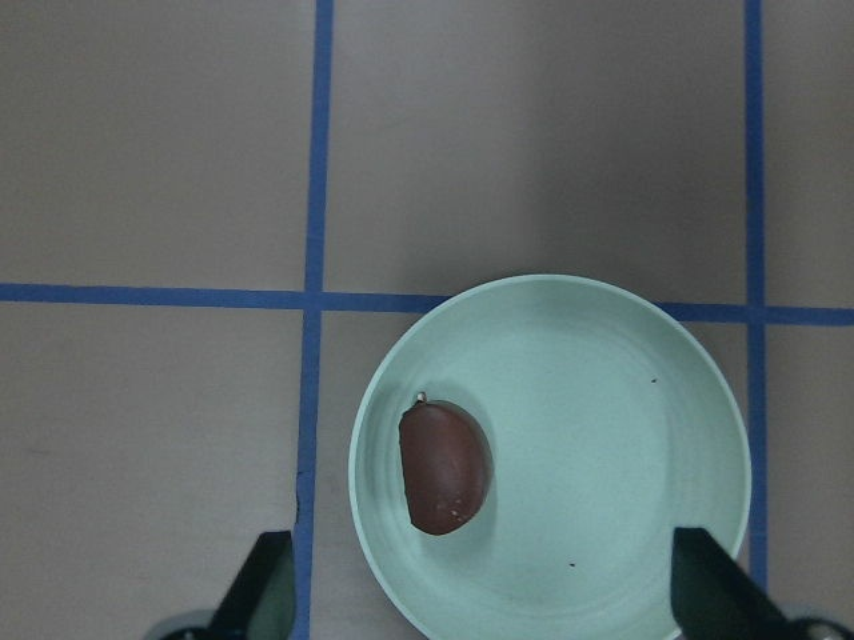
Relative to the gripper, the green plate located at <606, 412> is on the right.
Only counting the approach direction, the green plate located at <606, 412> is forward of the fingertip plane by 168 mm.
